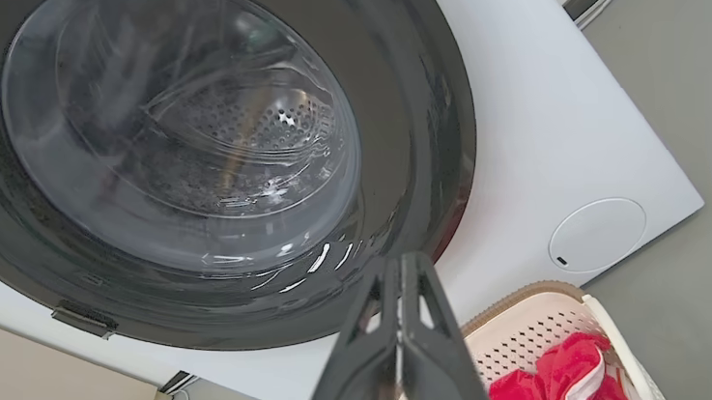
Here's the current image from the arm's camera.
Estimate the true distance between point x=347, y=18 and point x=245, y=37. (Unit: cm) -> 11.7 cm
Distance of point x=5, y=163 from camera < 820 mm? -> Yes
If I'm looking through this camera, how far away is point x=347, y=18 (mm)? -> 356 mm
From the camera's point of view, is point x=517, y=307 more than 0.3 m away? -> Yes
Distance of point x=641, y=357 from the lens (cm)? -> 49.7 cm
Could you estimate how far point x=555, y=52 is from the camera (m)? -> 0.403 m
